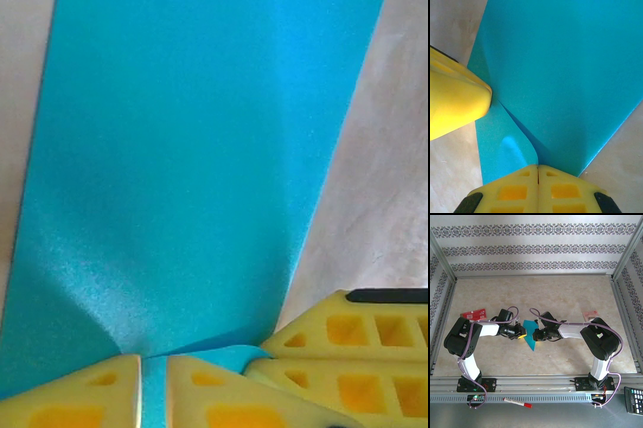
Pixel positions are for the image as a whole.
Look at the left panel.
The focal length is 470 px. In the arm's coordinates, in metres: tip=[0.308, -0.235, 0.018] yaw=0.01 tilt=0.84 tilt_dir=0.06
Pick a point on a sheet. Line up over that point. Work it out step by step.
Sheet: pixel (192, 133)
Spot straight below the gripper: (140, 369)
Error right in the picture: about 0.014 m
Error up in the picture: about 0.047 m
Picture right, in the arm's axes = (cos(yaw), sin(yaw)) = (cos(0.01), sin(0.01)) = (1.000, 0.010)
Picture up, in the arm's axes = (-sin(yaw), cos(yaw)) = (-0.010, 1.000)
Move = error right * picture right + error up * picture up = 0.014 * (1.000, 0.010) + 0.047 * (-0.010, 1.000) = (0.014, 0.047) m
Target = tip + move = (0.308, -0.235) + (0.014, 0.047) = (0.322, -0.188) m
Length of the move = sqrt(0.014^2 + 0.047^2) = 0.049 m
Already lined up (within 0.02 m)? 0.049 >= 0.02, so no
